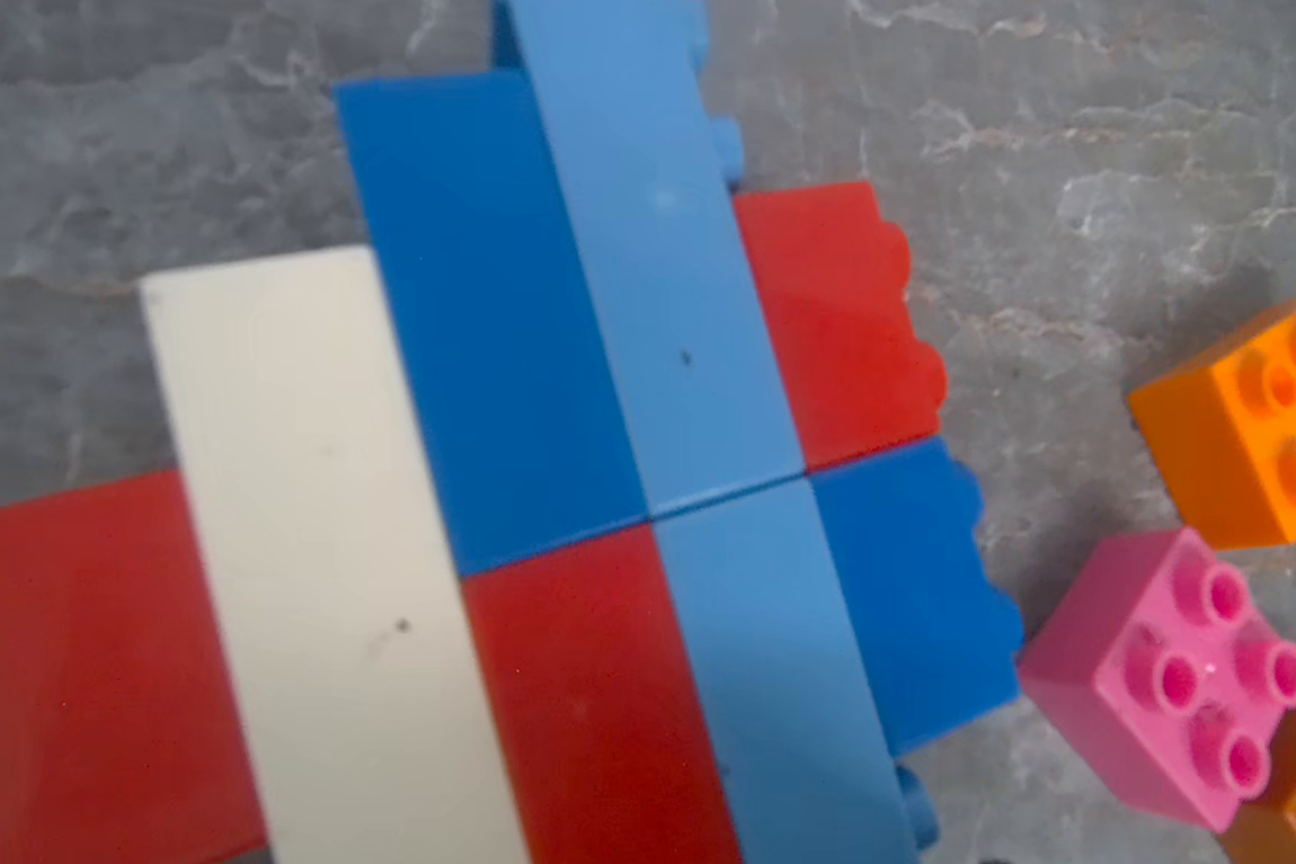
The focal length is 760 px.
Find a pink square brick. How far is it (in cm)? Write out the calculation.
Position in the image: (1160, 669)
Edges: (1091, 765), (1249, 592)
Size in pixels = sqrt((1249 - 1091)^2 + (765 - 592)^2) = 234 px
True size ≈ 3.6 cm
Depth = focal length * true size / size in pixels = 760 * 3.6 / 234 = 11.7 cm
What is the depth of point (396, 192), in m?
0.076
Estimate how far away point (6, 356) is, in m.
0.088
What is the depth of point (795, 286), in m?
0.089
